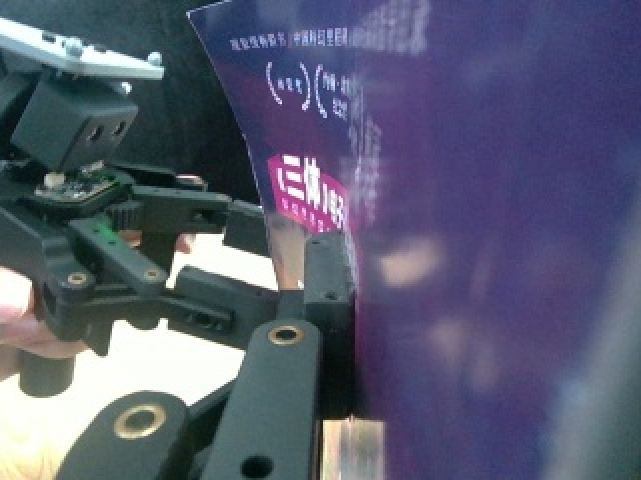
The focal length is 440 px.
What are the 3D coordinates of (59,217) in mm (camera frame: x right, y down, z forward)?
(-96, -9, 161)

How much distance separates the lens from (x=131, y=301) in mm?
138

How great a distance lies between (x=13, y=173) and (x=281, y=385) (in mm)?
154

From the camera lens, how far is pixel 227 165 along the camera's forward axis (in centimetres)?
139.7

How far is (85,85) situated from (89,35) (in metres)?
1.099

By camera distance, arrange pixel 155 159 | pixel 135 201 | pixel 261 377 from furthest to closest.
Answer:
1. pixel 155 159
2. pixel 135 201
3. pixel 261 377

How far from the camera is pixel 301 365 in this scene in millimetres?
70

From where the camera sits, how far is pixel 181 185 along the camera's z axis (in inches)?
8.97

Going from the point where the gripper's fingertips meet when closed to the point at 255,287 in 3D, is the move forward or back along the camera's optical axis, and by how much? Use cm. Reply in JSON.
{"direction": "forward", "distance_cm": 3.8}

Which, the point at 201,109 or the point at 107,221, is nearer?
the point at 107,221

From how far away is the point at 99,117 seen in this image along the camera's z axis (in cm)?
16.3

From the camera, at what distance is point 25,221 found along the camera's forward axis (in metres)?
0.145

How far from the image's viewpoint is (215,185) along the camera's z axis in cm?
139.3

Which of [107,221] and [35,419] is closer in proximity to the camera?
[107,221]

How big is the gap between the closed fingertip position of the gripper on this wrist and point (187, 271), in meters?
0.067

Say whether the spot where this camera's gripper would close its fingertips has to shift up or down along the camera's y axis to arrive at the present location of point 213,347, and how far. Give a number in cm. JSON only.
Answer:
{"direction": "down", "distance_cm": 8.8}

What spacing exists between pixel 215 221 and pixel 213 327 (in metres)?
0.089

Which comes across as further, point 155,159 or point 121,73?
point 155,159

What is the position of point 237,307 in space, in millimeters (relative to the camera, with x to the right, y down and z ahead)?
(-28, 23, 147)

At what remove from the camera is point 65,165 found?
163 mm

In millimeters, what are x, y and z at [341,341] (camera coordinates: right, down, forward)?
(4, 20, 87)

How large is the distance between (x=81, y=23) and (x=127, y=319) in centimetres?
117.3

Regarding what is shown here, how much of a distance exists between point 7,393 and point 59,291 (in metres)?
0.298

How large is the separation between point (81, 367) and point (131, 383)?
0.181ft

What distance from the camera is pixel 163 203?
207 millimetres

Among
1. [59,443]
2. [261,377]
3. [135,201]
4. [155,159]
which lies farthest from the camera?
[155,159]

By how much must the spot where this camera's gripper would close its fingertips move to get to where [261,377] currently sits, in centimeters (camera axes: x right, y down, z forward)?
(-1.9, 1.5, -4.6)
